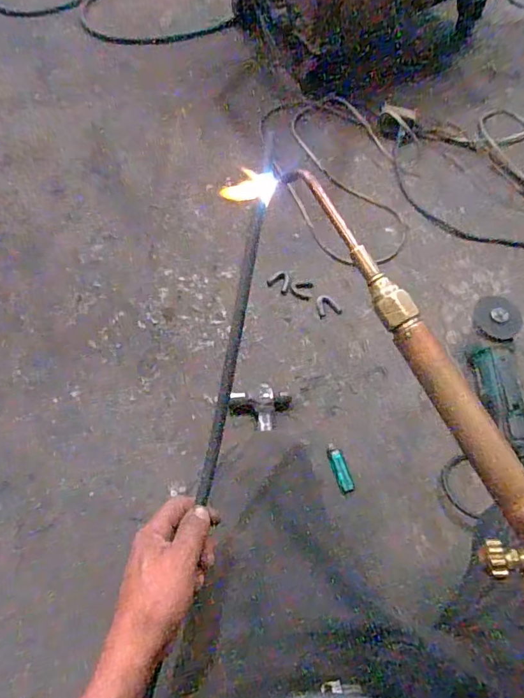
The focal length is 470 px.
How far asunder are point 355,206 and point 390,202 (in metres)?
0.104

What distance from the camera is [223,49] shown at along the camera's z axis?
1181mm

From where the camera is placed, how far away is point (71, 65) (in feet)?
4.133

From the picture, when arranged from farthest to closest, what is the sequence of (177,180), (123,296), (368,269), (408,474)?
(177,180)
(123,296)
(408,474)
(368,269)

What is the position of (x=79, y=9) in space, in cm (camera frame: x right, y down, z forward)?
(-50.7, -94.4, 130.3)

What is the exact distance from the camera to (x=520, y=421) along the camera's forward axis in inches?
31.22

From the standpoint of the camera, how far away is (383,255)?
1014 mm

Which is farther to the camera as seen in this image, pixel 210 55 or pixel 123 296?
pixel 210 55

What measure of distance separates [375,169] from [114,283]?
665 millimetres

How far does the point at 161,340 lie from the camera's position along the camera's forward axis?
91.2 centimetres

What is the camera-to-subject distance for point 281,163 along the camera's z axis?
1106 millimetres

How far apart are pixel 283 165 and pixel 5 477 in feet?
2.836

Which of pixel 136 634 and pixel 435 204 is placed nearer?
pixel 136 634

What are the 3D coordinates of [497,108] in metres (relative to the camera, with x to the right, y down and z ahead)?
(0.622, -0.635, 1.243)

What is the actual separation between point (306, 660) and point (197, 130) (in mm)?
1088

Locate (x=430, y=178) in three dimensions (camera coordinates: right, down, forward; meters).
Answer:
(0.404, -0.408, 1.128)

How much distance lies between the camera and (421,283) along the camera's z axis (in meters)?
0.976

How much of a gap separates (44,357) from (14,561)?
1.148ft

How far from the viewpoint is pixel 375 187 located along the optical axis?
110.7 centimetres

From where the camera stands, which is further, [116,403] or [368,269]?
[116,403]

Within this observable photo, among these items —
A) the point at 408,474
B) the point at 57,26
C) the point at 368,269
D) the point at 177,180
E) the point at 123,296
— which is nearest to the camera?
the point at 368,269

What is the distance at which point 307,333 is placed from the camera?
36.64 inches

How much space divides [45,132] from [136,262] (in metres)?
0.471
